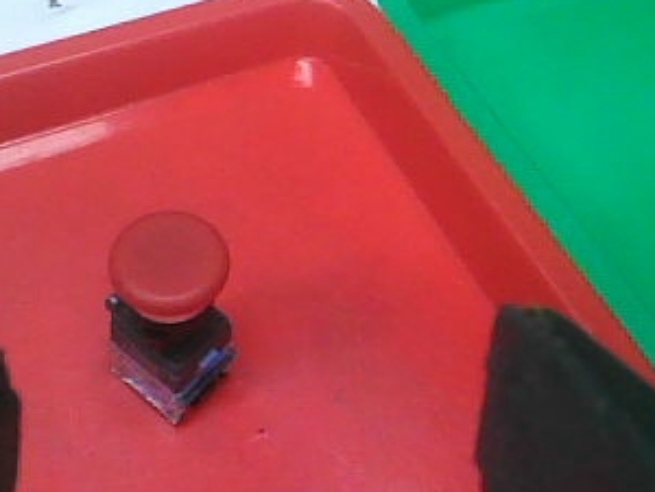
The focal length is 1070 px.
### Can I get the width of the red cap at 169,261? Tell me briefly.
About 3.7 cm across.

